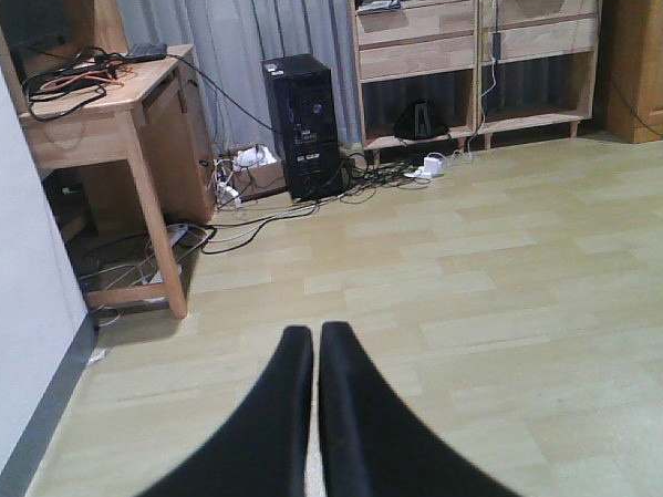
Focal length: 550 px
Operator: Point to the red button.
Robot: Can't see any red button.
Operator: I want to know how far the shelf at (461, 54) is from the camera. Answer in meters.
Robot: 2.6
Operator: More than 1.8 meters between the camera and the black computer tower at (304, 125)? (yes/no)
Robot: Yes.
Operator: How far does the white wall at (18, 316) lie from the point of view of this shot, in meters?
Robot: 1.3
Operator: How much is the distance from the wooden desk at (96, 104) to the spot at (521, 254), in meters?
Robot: 1.5
